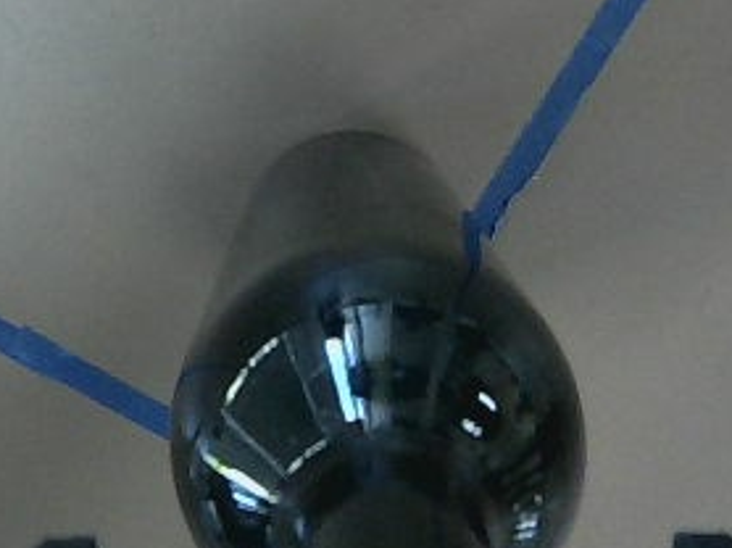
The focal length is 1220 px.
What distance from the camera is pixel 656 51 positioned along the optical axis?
34.9 centimetres

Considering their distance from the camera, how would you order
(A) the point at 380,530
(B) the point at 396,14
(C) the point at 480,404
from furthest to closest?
(B) the point at 396,14 > (C) the point at 480,404 > (A) the point at 380,530

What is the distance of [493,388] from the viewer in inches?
8.20

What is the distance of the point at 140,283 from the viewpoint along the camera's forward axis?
367 mm

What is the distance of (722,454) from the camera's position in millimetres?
388

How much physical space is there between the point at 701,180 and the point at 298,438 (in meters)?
0.203

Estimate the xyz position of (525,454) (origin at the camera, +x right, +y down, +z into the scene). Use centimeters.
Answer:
(2.6, 3.0, 21.0)

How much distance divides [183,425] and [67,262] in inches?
6.45

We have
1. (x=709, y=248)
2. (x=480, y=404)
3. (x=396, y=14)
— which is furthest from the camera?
(x=709, y=248)

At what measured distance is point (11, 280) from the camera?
36.5 centimetres

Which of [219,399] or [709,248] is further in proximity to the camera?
[709,248]

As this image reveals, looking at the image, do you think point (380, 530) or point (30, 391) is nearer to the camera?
point (380, 530)

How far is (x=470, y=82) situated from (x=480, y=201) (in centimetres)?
3.6

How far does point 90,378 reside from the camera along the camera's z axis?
1.233 feet

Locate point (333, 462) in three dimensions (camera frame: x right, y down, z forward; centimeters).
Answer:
(-0.5, 2.9, 19.4)

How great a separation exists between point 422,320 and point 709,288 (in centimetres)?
18.7

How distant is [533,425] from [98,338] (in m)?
0.194

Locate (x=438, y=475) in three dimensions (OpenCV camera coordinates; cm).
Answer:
(1.1, 3.1, 19.3)

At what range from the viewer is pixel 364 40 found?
1.133 feet

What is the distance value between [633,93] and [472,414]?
0.577ft

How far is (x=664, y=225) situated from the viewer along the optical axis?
0.365 m

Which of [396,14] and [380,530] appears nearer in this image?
[380,530]

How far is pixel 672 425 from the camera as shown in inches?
15.16
